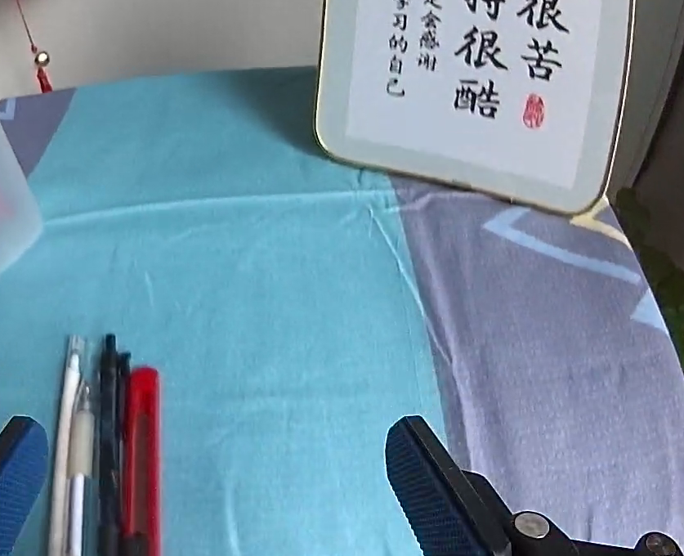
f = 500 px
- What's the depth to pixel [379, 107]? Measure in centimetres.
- Roughly 30 centimetres.
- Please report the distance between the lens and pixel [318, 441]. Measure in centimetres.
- Roughly 20 centimetres.
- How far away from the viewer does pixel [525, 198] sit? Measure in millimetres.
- Roughly 301 millimetres.
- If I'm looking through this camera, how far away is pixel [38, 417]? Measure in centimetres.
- Roughly 20 centimetres.
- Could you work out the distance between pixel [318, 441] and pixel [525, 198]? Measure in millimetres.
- Roughly 197 millimetres.
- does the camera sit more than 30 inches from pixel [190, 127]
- No.
